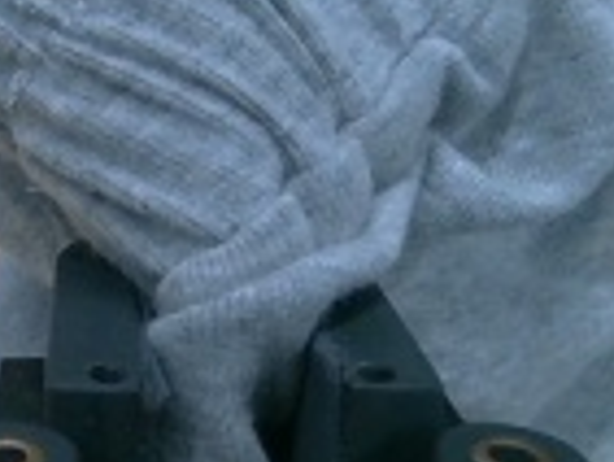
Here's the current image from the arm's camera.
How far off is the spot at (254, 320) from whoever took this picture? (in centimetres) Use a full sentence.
The camera sees the spot at (254, 320) at a depth of 8.8 cm.
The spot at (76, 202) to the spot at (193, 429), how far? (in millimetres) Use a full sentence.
A string stretched from the spot at (76, 202) to the spot at (193, 429) would measure 26 mm.
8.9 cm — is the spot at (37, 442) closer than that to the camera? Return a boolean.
True
